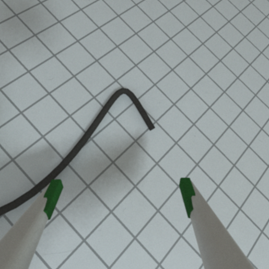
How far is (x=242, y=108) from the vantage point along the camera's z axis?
23.0 centimetres

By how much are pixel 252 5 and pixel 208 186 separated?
0.292 meters

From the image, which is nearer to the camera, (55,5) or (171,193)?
(171,193)

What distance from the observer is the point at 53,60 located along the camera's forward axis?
19.6cm

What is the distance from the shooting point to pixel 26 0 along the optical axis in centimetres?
20.6

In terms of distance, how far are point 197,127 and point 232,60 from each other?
11.6cm

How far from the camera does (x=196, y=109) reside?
0.216 meters

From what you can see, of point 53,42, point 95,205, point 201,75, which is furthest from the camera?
point 201,75

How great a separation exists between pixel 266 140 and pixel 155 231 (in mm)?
174

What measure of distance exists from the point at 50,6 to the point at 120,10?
8.5 cm

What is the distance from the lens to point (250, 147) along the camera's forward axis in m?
0.219

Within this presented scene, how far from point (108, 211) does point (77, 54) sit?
172 millimetres

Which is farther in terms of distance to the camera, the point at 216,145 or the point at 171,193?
the point at 216,145

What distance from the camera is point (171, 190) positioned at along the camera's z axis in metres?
0.188

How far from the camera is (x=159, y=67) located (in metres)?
0.220

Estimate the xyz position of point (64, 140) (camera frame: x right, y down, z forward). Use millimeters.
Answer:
(-69, 6, 179)

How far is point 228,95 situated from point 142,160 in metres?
0.142

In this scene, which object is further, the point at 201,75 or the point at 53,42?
the point at 201,75

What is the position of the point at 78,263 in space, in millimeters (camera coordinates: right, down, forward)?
(-48, 111, 158)

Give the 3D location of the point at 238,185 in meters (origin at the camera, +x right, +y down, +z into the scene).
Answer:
(0.116, 0.057, 0.204)

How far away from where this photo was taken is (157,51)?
0.225 metres

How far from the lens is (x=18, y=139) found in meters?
0.171

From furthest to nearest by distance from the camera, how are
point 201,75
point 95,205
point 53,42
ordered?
point 201,75
point 53,42
point 95,205
